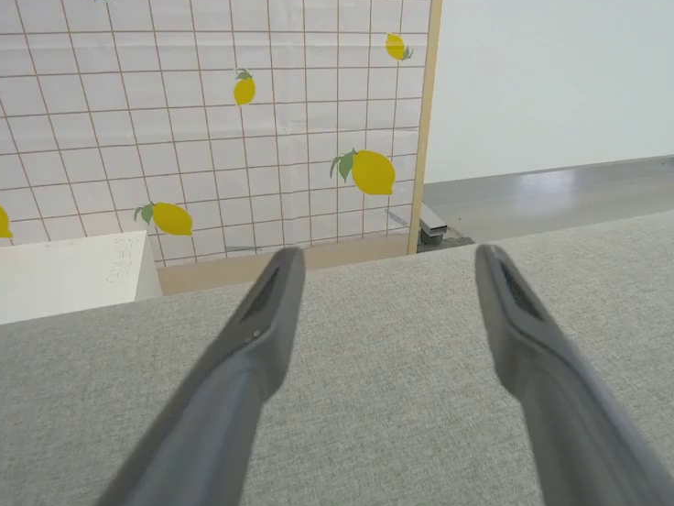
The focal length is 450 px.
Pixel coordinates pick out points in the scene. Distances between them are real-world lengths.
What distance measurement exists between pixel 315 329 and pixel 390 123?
580 millimetres

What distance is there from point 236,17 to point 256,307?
617mm

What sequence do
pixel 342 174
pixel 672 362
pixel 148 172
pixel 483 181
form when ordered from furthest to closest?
pixel 483 181
pixel 342 174
pixel 148 172
pixel 672 362

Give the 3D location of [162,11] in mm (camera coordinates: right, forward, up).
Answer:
(-225, 576, 312)

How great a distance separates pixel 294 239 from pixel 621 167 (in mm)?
1137

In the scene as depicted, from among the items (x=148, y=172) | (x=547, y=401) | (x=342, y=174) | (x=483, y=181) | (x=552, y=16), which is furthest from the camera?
(x=483, y=181)

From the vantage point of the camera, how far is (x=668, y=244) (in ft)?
1.007

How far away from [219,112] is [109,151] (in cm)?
16.4

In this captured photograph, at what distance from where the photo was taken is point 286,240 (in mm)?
812

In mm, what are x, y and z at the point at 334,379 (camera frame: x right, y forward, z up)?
(-1, 201, -55)

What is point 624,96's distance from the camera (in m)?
1.060

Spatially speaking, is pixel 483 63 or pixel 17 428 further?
pixel 483 63

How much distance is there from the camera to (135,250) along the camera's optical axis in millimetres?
689

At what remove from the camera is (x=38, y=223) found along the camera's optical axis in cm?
68.6

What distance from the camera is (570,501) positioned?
0.222ft

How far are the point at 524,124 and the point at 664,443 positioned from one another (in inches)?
38.92

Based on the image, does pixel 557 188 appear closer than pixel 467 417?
No

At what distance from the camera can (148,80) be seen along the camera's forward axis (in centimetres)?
61.5

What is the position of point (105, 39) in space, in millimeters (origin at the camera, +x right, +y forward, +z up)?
(-295, 576, 273)

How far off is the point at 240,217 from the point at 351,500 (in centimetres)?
65.1

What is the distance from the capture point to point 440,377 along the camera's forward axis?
19.9cm

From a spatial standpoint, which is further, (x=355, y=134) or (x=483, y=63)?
(x=483, y=63)

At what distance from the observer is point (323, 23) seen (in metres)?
0.632
